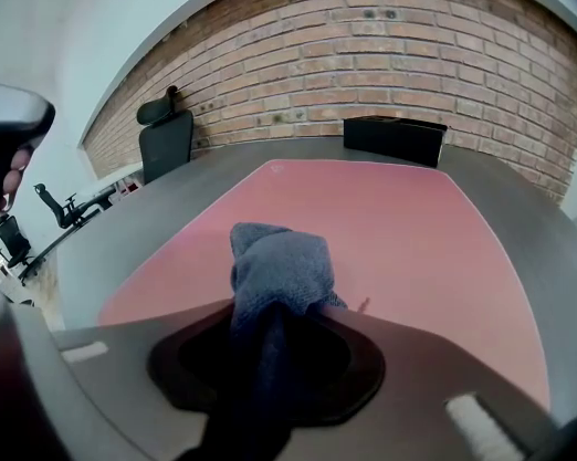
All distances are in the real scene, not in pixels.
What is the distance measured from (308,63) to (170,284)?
741 mm

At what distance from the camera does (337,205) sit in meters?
0.221

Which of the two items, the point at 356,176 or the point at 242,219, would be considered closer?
the point at 242,219

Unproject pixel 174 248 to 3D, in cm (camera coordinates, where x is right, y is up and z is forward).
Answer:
(-14.3, -2.5, 18.1)

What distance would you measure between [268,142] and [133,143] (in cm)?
139.7

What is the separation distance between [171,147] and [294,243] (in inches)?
36.98

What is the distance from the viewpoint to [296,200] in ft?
0.784

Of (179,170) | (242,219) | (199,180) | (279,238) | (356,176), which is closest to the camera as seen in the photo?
(279,238)

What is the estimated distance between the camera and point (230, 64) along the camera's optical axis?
1.601 ft

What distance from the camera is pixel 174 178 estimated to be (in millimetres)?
420

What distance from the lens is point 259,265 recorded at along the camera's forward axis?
92mm

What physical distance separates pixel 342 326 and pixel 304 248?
49mm

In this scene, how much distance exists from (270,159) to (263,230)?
35.5 centimetres

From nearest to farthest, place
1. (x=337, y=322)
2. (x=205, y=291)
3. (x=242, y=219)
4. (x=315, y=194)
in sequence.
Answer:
(x=337, y=322) → (x=205, y=291) → (x=242, y=219) → (x=315, y=194)

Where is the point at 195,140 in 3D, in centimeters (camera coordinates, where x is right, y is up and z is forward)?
(-53.8, 52.3, 79.9)

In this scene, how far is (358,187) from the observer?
0.252m

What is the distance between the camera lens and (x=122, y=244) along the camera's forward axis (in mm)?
193

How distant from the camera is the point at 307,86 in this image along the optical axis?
493 millimetres

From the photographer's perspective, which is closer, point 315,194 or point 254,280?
point 254,280

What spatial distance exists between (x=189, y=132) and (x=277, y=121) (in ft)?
1.379

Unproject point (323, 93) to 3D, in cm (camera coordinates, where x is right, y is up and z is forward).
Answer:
(14.1, 49.3, 49.5)

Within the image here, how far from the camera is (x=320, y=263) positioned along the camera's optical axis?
10.1 cm

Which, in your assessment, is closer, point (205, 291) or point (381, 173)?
point (205, 291)
